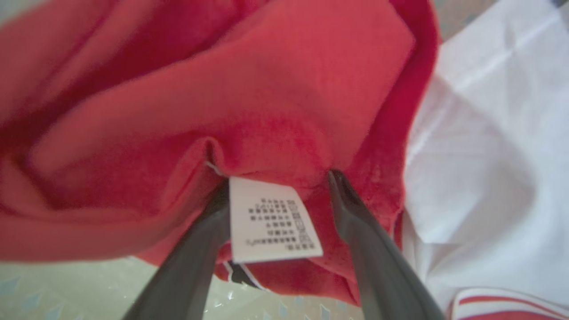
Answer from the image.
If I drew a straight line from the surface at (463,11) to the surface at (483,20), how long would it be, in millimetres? Close to 10mm.
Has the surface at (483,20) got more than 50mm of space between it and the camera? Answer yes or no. yes
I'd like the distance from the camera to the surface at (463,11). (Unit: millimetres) I'd estimate 97mm.
